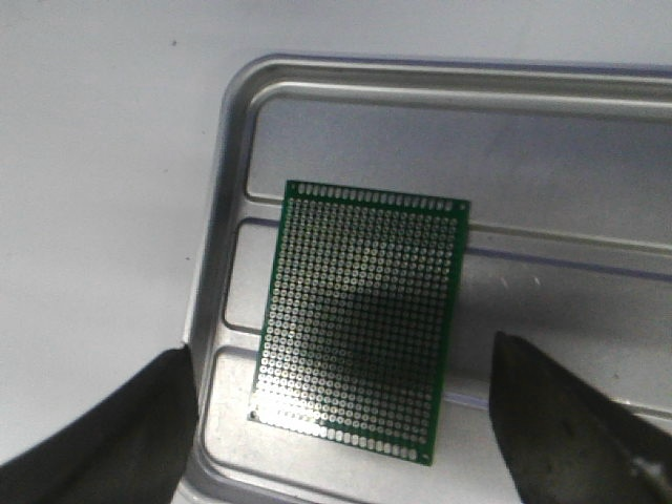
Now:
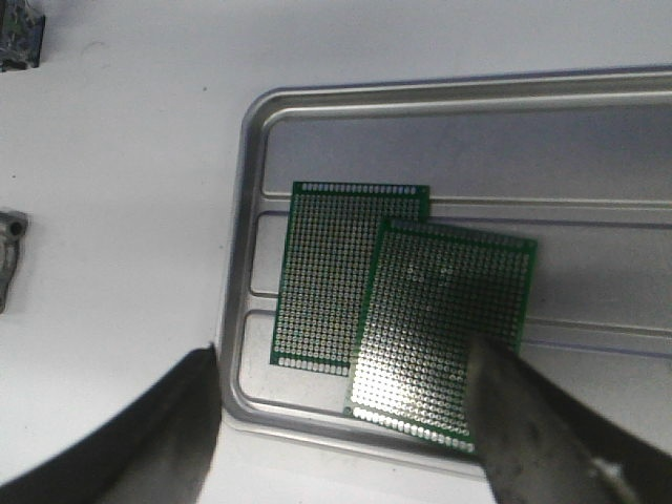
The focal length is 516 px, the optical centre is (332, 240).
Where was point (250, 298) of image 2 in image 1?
[223, 331]
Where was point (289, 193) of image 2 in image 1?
[281, 196]
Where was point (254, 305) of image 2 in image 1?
[228, 340]
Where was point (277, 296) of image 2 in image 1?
[260, 332]
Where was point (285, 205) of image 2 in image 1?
[276, 212]
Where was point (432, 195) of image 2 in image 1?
[474, 218]
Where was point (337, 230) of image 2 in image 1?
[344, 251]
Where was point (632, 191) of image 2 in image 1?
out of view
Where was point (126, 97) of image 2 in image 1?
[67, 43]
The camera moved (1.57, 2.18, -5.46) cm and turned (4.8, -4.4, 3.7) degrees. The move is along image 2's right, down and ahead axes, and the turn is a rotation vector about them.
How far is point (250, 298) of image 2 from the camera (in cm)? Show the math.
In image 1: (223, 331)
Lens distortion: small
With the camera's turn undone = (223, 331) rotated by (-4.8, 4.4, -3.7) degrees = (270, 381)
Disparity in y = 381 - 298 = 83 px
Pixels from centre = 381 - 240 = 141 px
Depth = (focal length * move down - pixels from centre * move ahead) / disparity = (516 * 2.18 - 141 * (-5.46)) / 83 = (1124.88 - (-769.86)) / 83 = 1894.74 / 83 = 22.8 cm
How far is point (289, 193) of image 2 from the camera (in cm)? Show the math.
In image 1: (281, 196)
Lens distortion: small
With the camera's turn undone = (281, 196) rotated by (-4.8, 4.4, -3.7) degrees = (320, 242)
Disparity in y = 242 - 193 = 49 px
Pixels from centre = 242 - 240 = 2 px
Depth = (focal length * move down - pixels from centre * move ahead) / disparity = (516 * 2.18 - 2 * (-5.46)) / 49 = (1124.88 - (-10.92)) / 49 = 1135.8 / 49 = 23.2 cm
